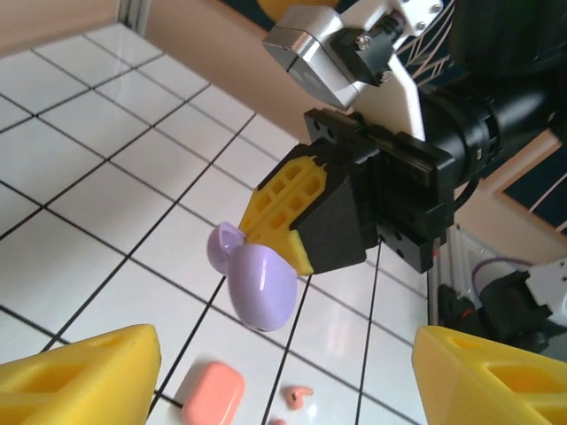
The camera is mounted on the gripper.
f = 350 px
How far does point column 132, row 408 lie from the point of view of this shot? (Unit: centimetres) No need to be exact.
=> 8 cm.
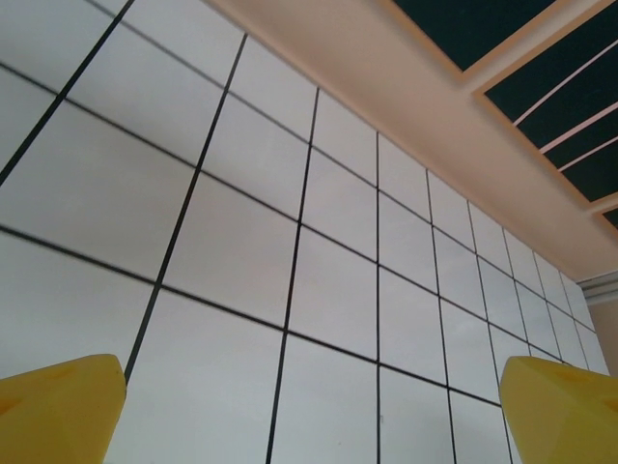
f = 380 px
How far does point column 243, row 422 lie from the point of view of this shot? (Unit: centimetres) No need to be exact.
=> 24 cm.
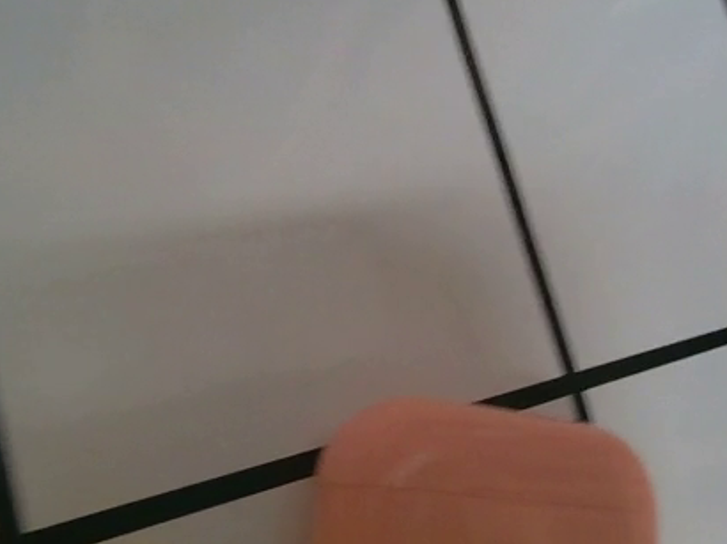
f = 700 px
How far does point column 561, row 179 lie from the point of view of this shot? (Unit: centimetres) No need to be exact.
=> 15 cm.
